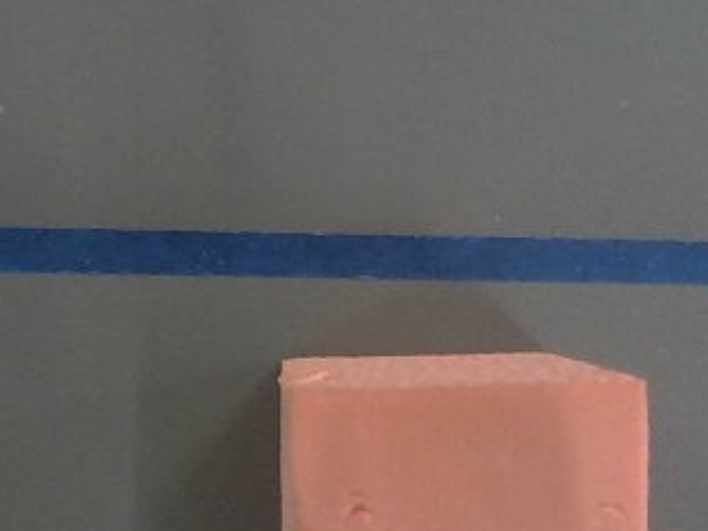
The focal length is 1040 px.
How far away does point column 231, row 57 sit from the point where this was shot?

9.0 in

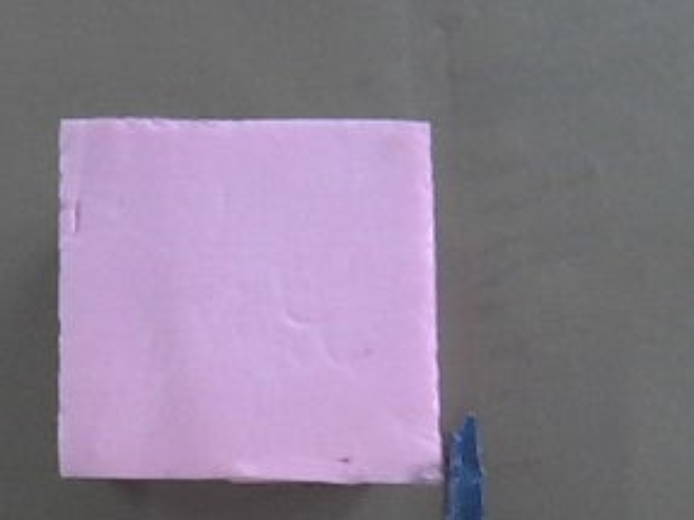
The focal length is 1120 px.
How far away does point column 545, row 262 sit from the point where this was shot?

10.0 in

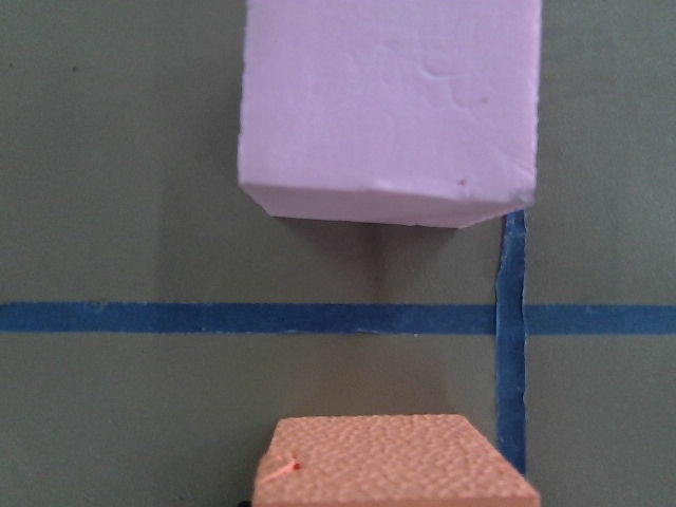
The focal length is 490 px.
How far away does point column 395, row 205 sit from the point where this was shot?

4.6 in

